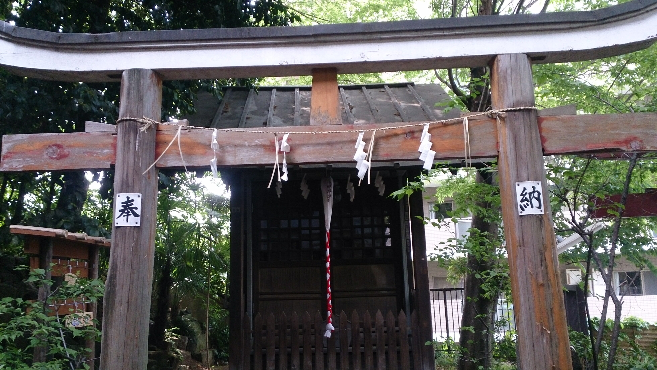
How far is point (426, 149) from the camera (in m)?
3.820
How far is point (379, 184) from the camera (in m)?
7.340
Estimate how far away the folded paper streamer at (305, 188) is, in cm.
723.0
